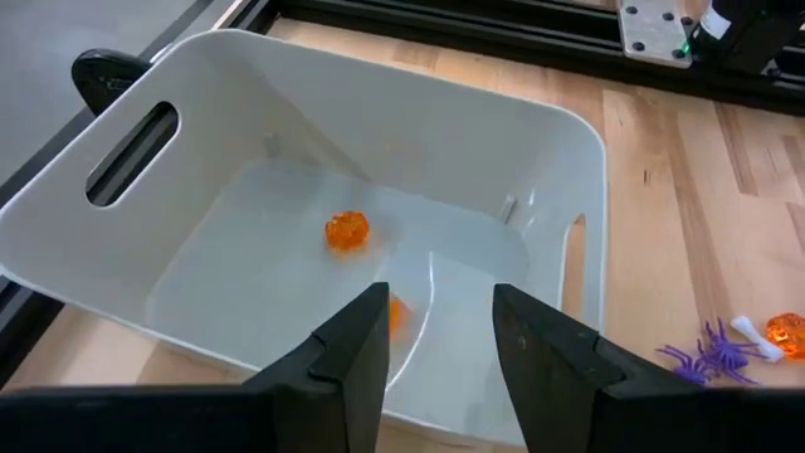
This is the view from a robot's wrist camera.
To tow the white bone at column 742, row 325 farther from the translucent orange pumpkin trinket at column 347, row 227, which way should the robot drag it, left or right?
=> right
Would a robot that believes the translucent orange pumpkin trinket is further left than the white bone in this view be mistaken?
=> no
